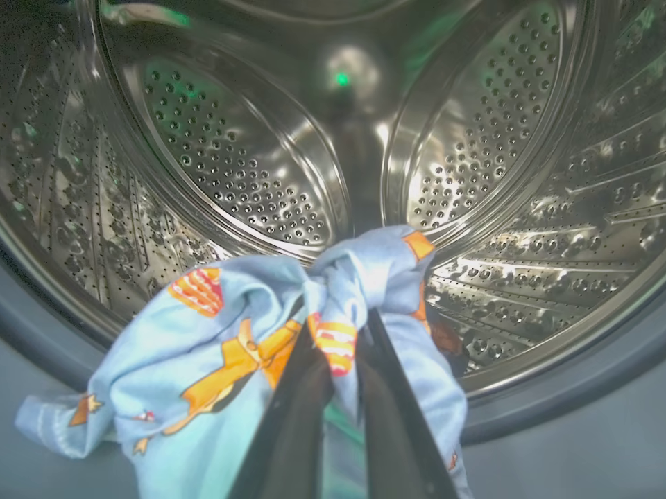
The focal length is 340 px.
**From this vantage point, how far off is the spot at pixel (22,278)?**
roughly 17 cm

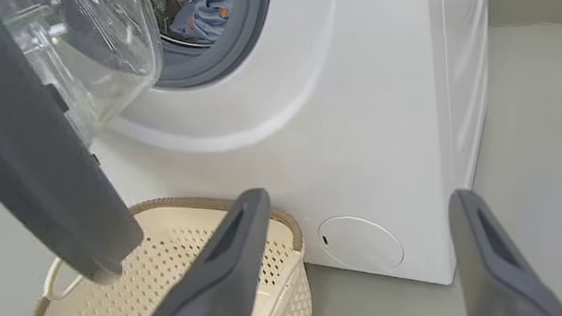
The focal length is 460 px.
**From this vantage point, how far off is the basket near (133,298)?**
roughly 64 cm

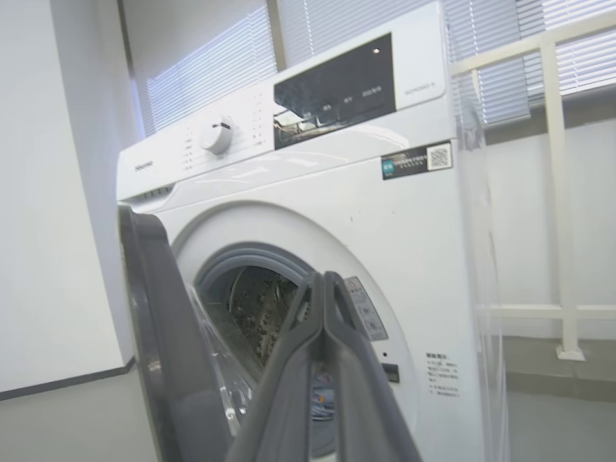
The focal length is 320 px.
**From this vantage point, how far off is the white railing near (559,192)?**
roughly 78 cm

